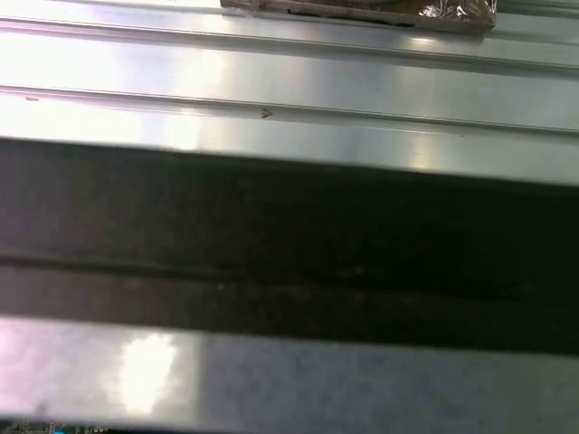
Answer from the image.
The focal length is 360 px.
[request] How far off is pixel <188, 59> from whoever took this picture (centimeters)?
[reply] 20.6 cm.
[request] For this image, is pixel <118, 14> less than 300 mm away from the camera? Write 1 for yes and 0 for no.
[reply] 1
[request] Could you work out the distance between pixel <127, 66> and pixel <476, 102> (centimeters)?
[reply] 20.3 cm.
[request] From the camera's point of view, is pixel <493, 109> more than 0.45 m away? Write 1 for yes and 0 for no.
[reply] 0
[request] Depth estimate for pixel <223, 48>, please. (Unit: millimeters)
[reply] 208 mm.
